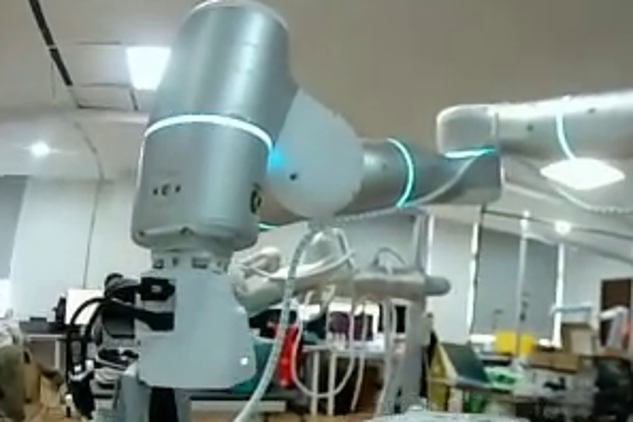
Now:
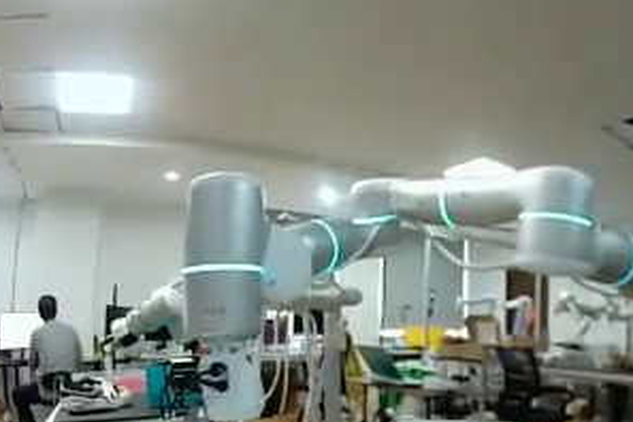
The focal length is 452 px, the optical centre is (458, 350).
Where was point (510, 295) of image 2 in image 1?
[605, 305]
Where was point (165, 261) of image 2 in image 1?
hidden
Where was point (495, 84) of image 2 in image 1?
[596, 69]
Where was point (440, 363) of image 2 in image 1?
[530, 371]
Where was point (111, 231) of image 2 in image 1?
hidden
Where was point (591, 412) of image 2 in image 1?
out of view
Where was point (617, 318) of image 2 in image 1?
out of view
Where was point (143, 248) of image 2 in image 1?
hidden
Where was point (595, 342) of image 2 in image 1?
out of view
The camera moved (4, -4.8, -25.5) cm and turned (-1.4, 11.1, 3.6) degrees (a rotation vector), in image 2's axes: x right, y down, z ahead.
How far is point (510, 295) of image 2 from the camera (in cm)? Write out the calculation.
Match in image 1: (605, 305)
Lens distortion: small
Corrected for the turn = (605, 305) rotated by (1.4, -11.1, -3.6) degrees = (510, 290)
Disparity in y = 290 - 295 = -5 px, too small to triangulate
Depth ≈ 603.8 cm
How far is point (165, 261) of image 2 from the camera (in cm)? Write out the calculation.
Match in image 1: hidden, so can't triangulate
Depth ≈ 396.0 cm
